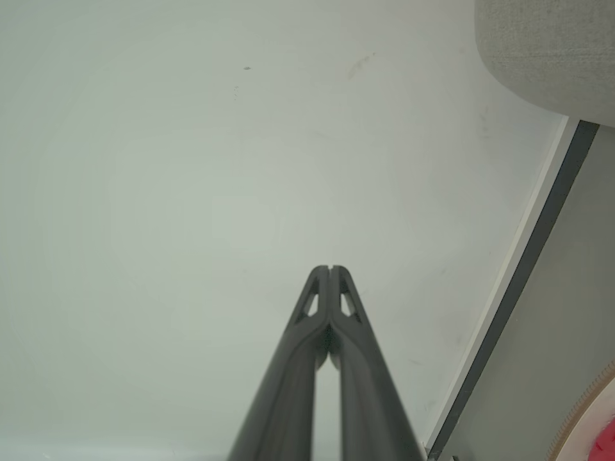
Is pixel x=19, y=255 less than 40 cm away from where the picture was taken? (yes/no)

No

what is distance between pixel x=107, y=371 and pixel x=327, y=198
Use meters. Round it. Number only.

0.69

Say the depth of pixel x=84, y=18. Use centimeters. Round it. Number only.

46

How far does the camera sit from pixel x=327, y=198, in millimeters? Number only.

564

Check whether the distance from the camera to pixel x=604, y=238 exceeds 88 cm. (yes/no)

No

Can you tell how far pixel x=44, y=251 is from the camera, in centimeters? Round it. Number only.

61

